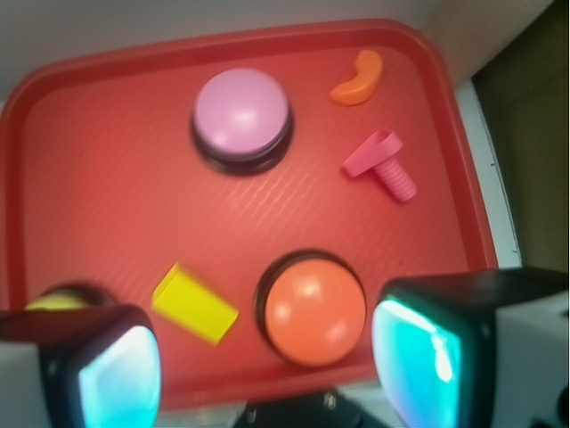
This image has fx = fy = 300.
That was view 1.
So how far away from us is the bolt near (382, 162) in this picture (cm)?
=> 23.3 cm
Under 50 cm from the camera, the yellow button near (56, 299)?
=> yes
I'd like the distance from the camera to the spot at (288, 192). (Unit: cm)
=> 25.2 cm
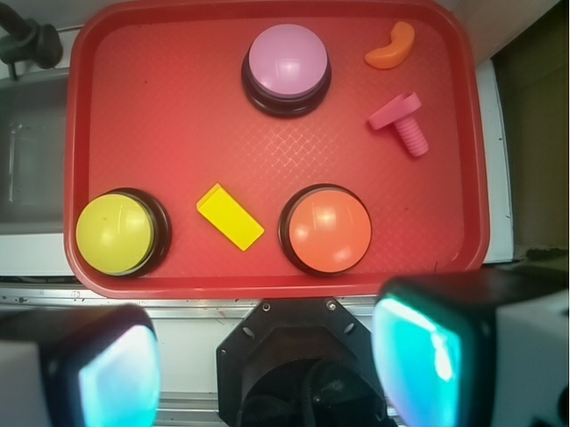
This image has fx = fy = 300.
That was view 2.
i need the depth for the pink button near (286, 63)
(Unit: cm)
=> 26.0 cm
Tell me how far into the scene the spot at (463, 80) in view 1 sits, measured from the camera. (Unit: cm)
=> 24.8 cm
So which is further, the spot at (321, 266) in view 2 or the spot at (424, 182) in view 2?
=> the spot at (424, 182) in view 2
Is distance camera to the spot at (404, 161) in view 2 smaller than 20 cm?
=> no
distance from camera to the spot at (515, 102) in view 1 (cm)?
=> 25.5 cm
